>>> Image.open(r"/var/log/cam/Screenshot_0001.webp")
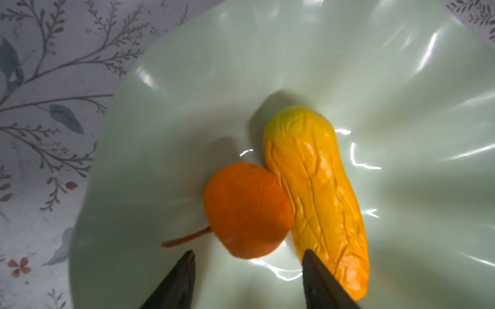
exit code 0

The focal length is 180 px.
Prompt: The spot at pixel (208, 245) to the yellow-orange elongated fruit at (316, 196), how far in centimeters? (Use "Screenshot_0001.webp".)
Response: ~7.3 cm

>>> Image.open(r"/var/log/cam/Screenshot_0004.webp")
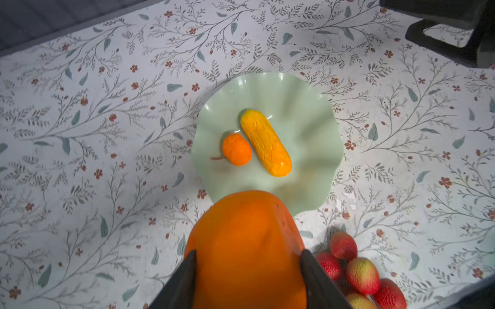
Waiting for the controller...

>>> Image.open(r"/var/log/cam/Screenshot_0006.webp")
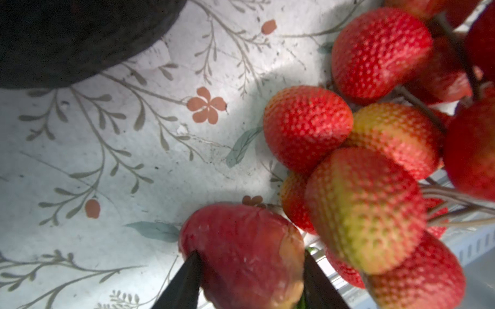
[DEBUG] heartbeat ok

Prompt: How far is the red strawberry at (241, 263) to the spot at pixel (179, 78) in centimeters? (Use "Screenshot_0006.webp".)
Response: ~8.5 cm

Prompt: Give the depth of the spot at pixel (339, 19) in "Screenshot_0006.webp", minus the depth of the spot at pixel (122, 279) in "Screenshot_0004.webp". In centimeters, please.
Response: -19.3 cm

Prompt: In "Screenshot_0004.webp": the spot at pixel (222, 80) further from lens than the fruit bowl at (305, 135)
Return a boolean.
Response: true

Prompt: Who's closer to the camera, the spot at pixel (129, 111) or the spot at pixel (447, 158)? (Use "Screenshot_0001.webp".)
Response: the spot at pixel (129, 111)

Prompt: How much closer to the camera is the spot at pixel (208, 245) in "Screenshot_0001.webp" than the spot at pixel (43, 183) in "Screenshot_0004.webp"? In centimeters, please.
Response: 21.9 cm

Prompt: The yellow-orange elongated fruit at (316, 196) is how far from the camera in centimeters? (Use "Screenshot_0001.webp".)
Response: ~10.0 cm

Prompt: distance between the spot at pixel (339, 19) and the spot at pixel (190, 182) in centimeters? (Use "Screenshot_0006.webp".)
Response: ~11.6 cm

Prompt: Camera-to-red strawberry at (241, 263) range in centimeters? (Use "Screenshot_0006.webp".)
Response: ~7.8 cm

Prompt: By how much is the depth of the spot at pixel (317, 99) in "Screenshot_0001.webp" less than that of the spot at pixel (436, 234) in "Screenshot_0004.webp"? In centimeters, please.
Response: 16.9 cm

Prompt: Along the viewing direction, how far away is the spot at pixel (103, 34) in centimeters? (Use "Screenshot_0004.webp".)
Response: ~41.1 cm

